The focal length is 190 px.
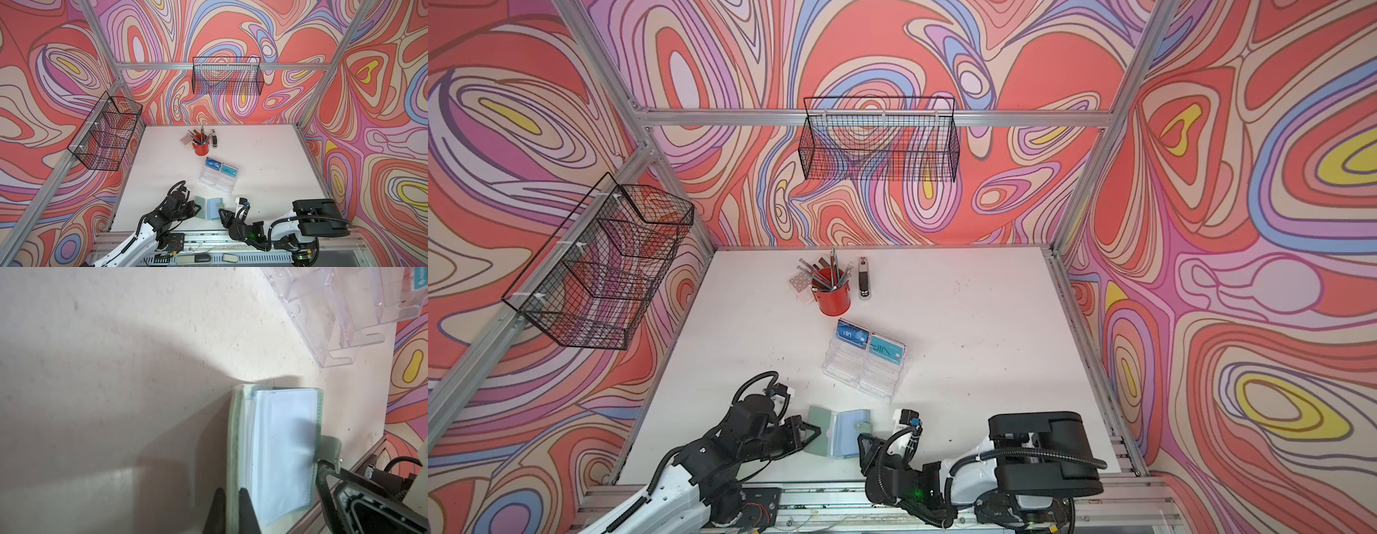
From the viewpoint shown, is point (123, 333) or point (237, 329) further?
point (237, 329)

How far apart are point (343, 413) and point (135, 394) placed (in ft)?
0.988

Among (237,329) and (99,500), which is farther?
(237,329)

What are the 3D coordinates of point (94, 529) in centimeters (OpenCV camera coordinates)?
(-4.8, 5.0, 8.6)

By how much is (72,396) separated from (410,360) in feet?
2.660

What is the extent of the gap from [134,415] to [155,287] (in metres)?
0.054

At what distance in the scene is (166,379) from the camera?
95mm

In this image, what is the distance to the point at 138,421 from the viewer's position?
0.295 ft

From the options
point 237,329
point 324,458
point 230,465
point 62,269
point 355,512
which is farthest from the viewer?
point 324,458

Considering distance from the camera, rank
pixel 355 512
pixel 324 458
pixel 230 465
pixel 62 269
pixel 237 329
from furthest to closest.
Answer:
pixel 324 458, pixel 355 512, pixel 237 329, pixel 230 465, pixel 62 269

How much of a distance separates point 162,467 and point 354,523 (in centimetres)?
15.1

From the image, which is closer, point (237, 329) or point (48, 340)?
point (48, 340)

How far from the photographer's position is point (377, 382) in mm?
419

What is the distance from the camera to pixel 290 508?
5.84 inches

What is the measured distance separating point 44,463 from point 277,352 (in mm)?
146

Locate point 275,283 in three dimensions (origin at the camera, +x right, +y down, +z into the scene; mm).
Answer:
(46, -81, 136)

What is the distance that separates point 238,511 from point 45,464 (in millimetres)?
71

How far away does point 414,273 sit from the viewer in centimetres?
15.0

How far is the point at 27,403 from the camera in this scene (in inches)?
2.65

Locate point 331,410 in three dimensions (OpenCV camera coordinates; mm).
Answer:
(156, 12, 243)

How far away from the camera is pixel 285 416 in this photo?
13.4cm

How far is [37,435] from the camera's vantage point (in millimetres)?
70

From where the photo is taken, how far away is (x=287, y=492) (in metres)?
0.144
